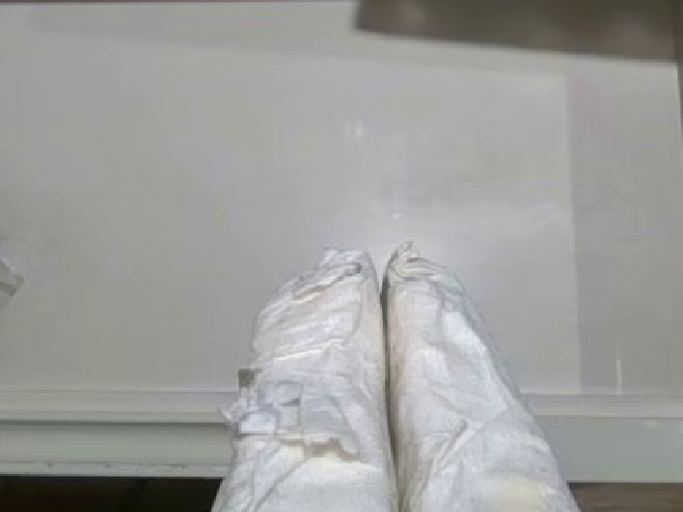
Q1. Is pixel [389, 118] at less than 910 mm from the camera? (Y/N)
A1. Y.

Q2. Which object has the greater depth, pixel [148, 446] or pixel [189, 203]?
A2. Pixel [189, 203].

Q3. what depth is pixel [444, 22] at
A3. 551 mm.

Q4. What depth does the camera see pixel [349, 30] at?
A4. 550 mm.

Q5. What is the distance between the camera and pixel [240, 111]?
A5. 536 mm.

